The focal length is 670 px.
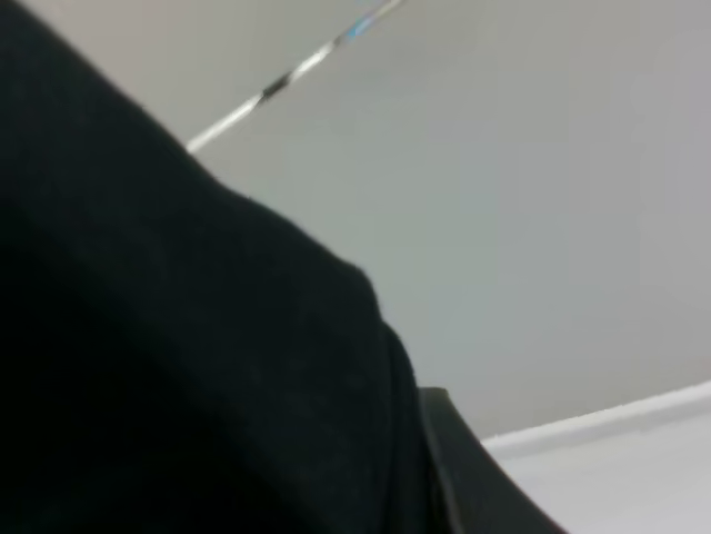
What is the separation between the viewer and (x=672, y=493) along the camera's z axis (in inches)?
21.77

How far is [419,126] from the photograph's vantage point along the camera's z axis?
516mm

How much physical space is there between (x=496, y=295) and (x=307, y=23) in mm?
263

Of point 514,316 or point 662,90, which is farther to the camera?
point 514,316

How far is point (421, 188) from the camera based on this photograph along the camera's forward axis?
0.541 metres

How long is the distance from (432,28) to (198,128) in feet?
0.708

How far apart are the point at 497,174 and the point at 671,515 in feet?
0.988

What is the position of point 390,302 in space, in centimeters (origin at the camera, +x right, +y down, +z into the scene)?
(2.9, 3.1, 60.7)

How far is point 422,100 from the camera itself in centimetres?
50.5

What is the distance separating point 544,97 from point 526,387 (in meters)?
0.266

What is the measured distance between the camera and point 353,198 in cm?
56.2

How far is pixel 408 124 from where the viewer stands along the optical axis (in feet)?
1.699

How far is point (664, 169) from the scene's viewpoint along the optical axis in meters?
0.481

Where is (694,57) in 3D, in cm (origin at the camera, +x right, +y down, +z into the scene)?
(21.9, -13.7, 44.3)

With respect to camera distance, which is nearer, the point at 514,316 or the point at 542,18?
the point at 542,18

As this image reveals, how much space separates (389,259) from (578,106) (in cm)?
19.6

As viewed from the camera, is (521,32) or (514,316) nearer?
(521,32)

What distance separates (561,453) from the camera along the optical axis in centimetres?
65.5

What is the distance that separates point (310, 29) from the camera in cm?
50.3

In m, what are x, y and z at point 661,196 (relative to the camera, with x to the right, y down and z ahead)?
(0.218, -0.052, 0.491)

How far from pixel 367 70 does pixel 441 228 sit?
13.8 centimetres
